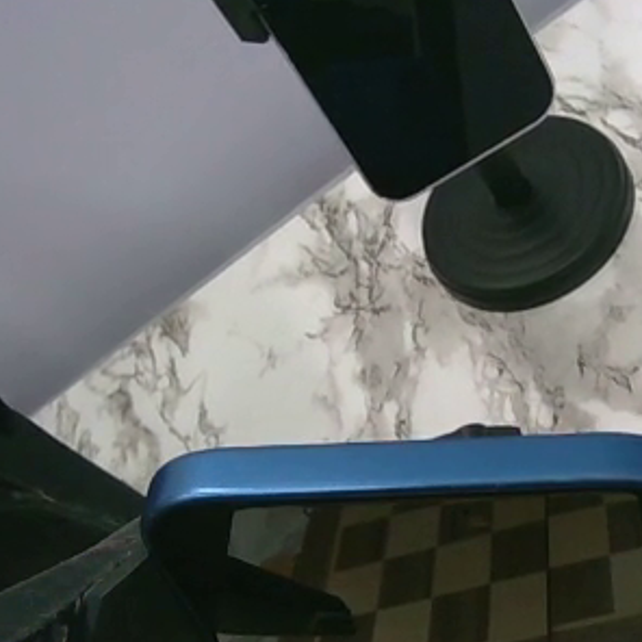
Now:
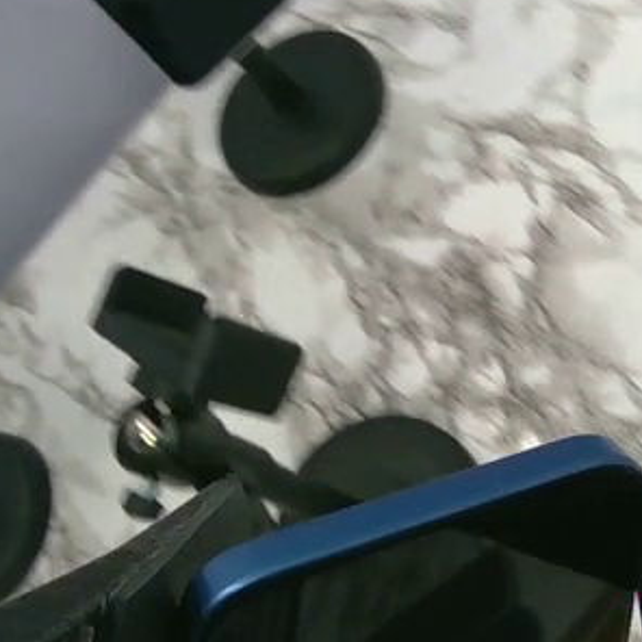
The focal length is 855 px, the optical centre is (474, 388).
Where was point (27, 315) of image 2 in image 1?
[177, 352]
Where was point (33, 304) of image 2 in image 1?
[186, 342]
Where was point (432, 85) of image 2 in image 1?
out of view
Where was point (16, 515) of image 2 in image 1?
hidden
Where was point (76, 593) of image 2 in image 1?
on the gripper
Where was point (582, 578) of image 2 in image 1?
moved
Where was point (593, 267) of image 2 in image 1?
out of view
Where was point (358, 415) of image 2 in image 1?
hidden
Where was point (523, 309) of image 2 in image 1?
out of view
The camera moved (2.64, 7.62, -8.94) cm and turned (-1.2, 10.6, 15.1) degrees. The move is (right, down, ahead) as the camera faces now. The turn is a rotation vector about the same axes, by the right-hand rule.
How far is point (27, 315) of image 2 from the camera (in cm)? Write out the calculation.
In image 1: (177, 352)
Lens distortion: small
With the camera's turn undone = (177, 352) rotated by (1.2, -10.6, -15.1) degrees = (-14, 438)
Shift in y = 438 - 315 = 123 px
Pixels from centre = 438 - 388 = 50 px
Depth = (focal length * move down - pixels from centre * move ahead) / shift = (855 * 7.62 - 50 * (-8.94)) / 123 = (6515.1 - (-447)) / 123 = 6962.1 / 123 = 56.6 cm
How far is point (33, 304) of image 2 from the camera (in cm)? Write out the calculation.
In image 1: (186, 342)
Lens distortion: small
With the camera's turn undone = (186, 342) rotated by (1.2, -10.6, -15.1) degrees = (-7, 425)
Shift in y = 425 - 304 = 121 px
Pixels from centre = 425 - 388 = 37 px
Depth = (focal length * move down - pixels from centre * move ahead) / shift = (855 * 7.62 - 37 * (-8.94)) / 121 = (6515.1 - (-330.78)) / 121 = 6845.88 / 121 = 56.6 cm
